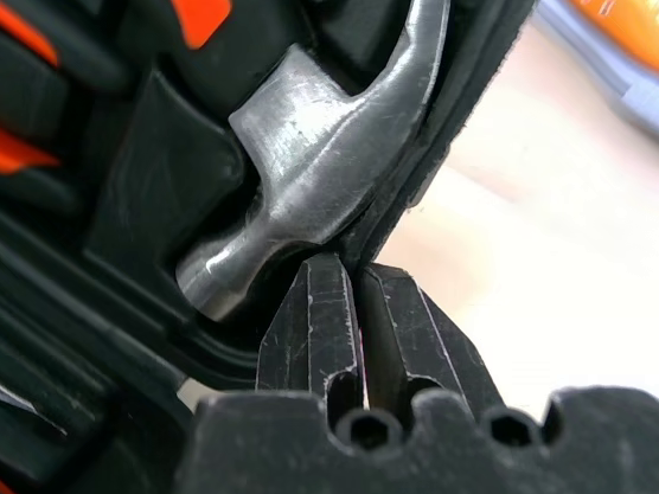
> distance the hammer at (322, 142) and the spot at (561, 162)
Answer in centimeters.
The distance is about 23.9 centimeters.
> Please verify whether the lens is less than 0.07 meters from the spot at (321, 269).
No
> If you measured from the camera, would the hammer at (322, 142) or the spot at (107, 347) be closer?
The hammer at (322, 142) is closer.
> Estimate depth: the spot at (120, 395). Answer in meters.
Its depth is about 0.131 meters.
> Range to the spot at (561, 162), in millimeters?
The spot at (561, 162) sits about 286 millimeters away.
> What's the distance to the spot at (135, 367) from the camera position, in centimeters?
I'd estimate 13.3 centimeters.
